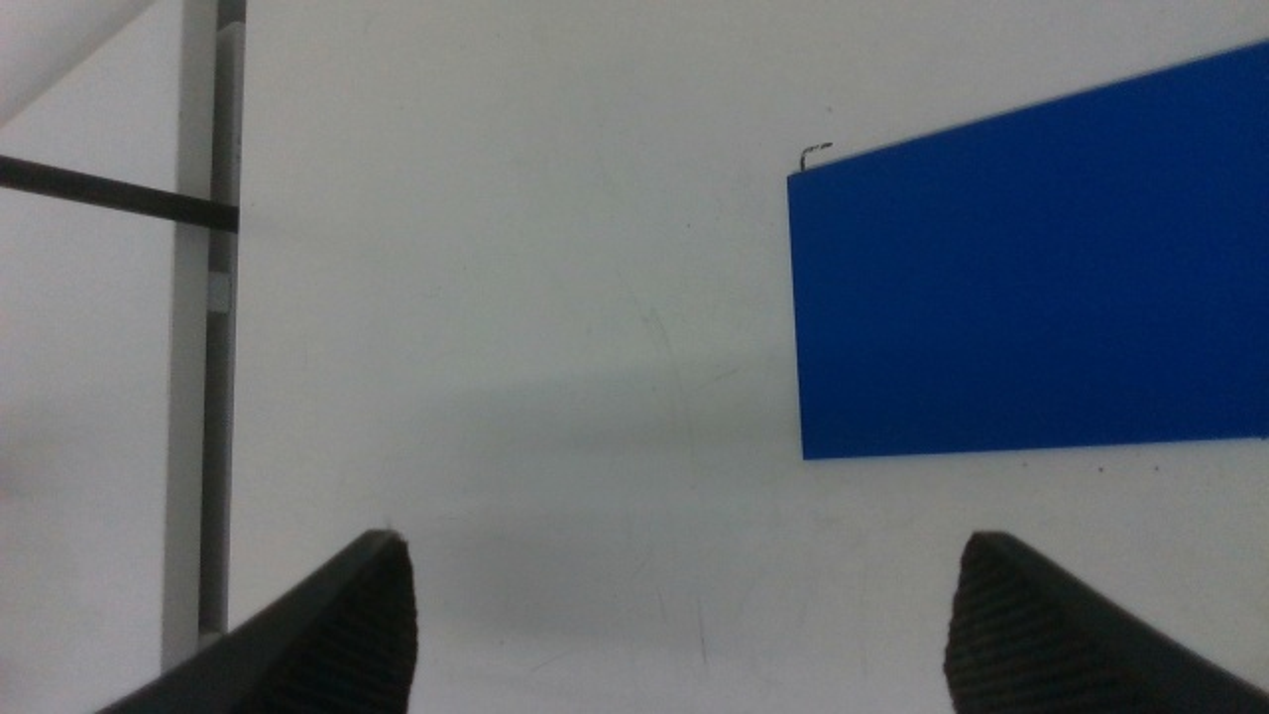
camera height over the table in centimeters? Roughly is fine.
27 cm
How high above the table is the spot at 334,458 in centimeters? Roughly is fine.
0 cm
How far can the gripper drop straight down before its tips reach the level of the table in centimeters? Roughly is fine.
17 cm
